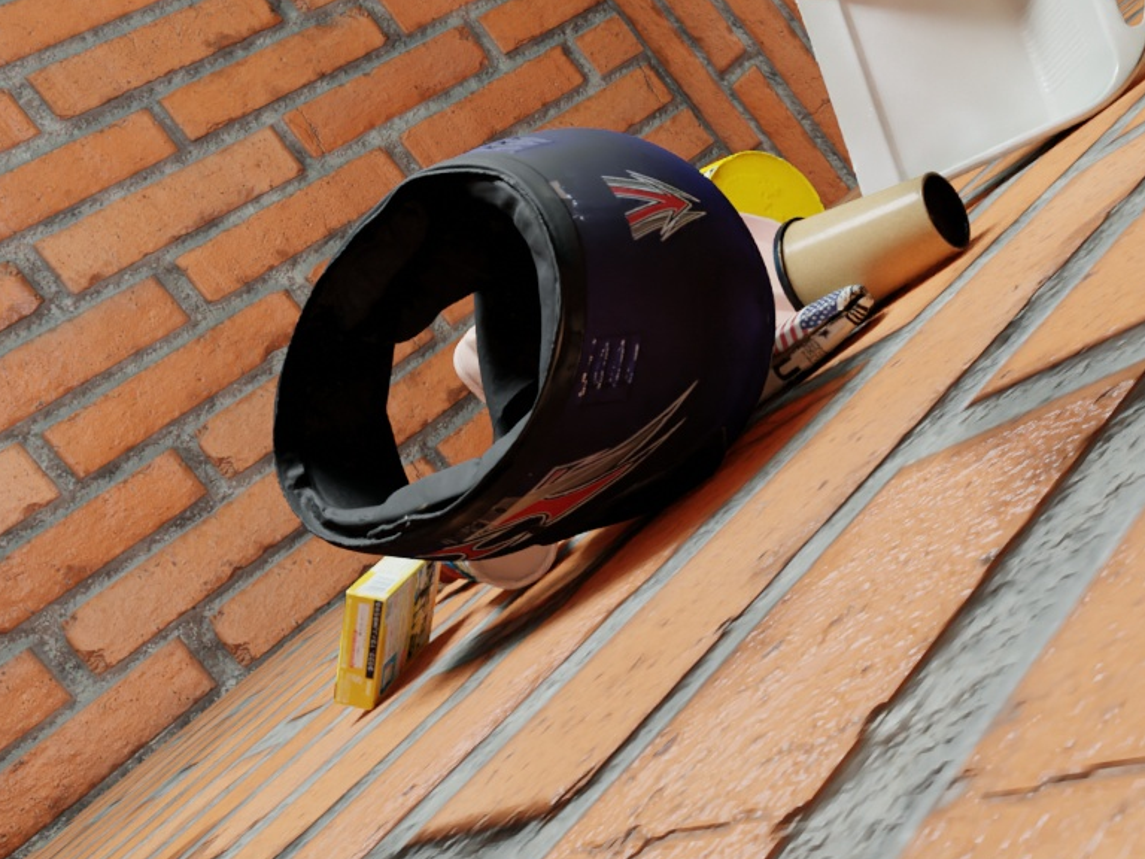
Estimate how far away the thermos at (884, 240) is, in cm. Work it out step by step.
Edge pixels: (779, 282), (967, 216)
Real size parallel to the image plane ≈ 14.7 cm
Size in pixels = √((967 − 779)² + (282 − 216)²) = 199 px
Focal length ≈ 1370 px
Depth = focal length × real size / size in pixels = 1370 × 14.7 / 199 = 101.2 cm
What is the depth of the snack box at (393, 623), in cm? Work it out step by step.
Edge pixels: (387, 557), (368, 709)
Real size parallel to the image plane ≈ 11.5 cm
Size in pixels = √((387 − 368)² + (709 − 557)²) = 153 px
Depth = focal length × real size / size in pixels = 1370 × 11.5 / 153 = 103.0 cm
